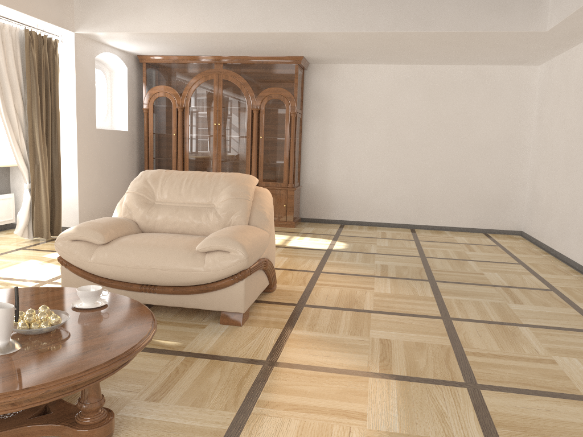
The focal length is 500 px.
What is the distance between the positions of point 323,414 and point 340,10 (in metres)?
4.27

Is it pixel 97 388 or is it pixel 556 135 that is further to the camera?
pixel 556 135

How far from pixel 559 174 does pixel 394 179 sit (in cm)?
218

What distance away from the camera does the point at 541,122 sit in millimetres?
6487

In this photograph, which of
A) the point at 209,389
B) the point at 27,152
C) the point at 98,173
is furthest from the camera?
the point at 98,173

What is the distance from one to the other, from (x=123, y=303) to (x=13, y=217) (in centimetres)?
461

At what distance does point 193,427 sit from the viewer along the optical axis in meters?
2.00

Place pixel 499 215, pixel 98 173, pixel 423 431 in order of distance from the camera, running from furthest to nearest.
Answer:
pixel 499 215, pixel 98 173, pixel 423 431

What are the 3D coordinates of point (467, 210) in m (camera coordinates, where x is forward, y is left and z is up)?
(7.15, -2.49, 0.12)

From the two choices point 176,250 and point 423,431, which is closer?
point 423,431

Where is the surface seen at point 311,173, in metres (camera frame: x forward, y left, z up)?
(7.46, -0.29, 0.67)

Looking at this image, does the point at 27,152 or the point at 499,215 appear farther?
the point at 499,215

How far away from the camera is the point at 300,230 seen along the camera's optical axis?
6770mm

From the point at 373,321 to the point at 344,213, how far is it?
423 cm

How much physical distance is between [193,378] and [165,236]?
4.09 feet

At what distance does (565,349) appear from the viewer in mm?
2937

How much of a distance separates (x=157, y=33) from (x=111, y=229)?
3112 mm

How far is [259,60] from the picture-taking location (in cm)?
678

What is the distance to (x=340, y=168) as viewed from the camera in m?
7.38

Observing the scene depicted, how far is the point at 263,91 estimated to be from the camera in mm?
6861

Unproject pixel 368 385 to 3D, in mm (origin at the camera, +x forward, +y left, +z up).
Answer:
(2403, -364, -795)

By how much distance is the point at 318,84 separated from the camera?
7277 millimetres

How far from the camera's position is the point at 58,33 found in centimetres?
575
